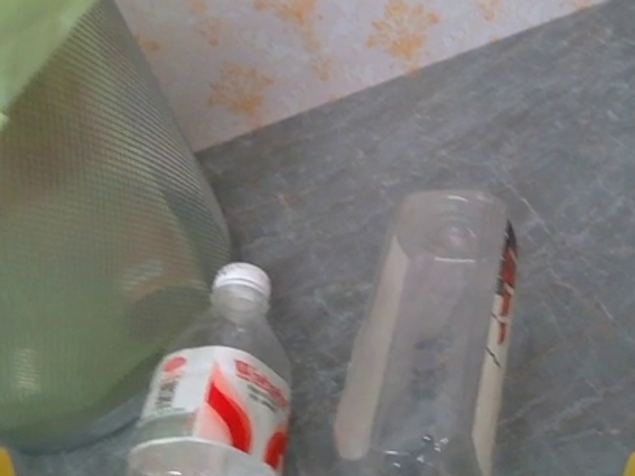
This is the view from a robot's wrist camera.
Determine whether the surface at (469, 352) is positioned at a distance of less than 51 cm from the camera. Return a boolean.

true

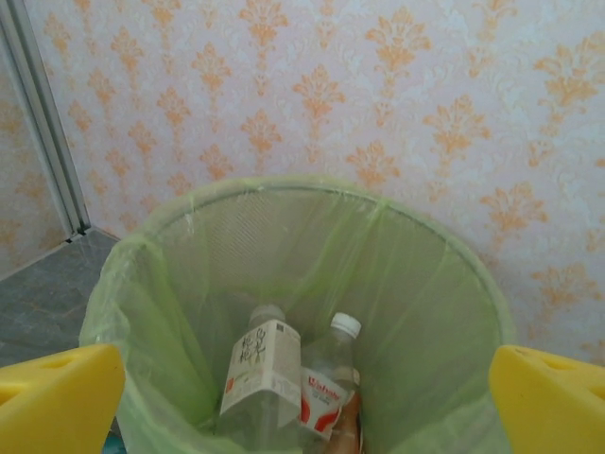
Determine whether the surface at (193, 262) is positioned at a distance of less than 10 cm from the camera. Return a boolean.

false

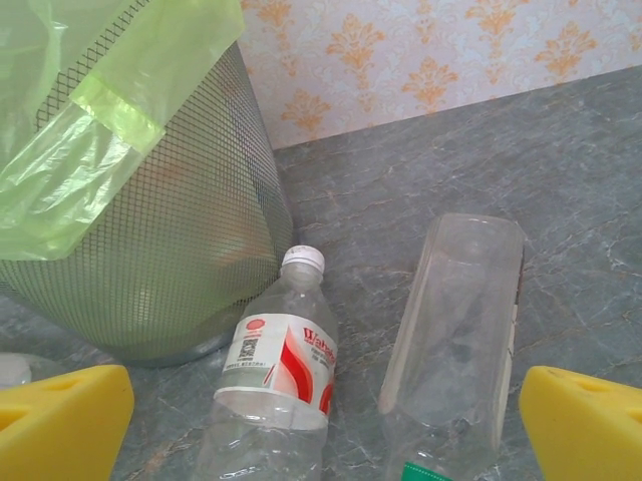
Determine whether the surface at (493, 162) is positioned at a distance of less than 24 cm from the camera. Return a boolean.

false

